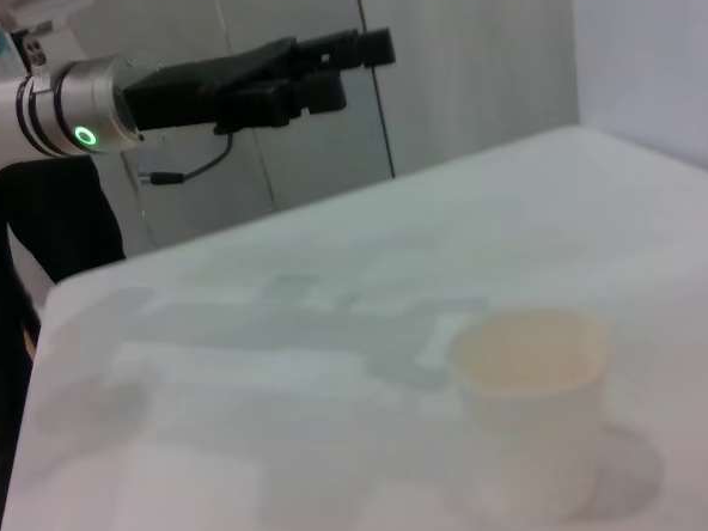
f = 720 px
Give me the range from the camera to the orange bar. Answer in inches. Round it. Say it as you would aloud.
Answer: Not in the image.
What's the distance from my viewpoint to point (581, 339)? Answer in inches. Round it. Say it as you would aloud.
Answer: Fourteen inches.
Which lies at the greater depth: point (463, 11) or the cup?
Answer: Point (463, 11).
